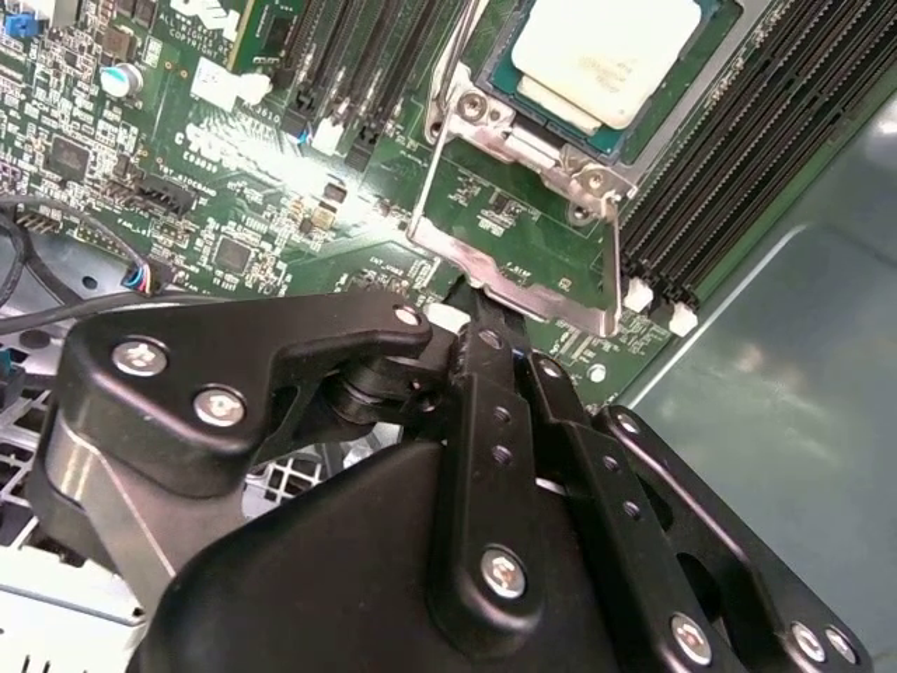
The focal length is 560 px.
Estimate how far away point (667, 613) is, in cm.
6.8
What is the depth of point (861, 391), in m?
0.148
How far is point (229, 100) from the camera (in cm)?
17.2
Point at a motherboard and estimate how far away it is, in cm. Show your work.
Position in the image: (250, 139)
Opposite edges: (65, 201), (788, 201)
Apparent size = 788 - 65 = 723 px
Physical size ~ 24.8 cm
Distance = focal length * physical size / apparent size = 560 * 24.8 / 723 = 19.2 cm
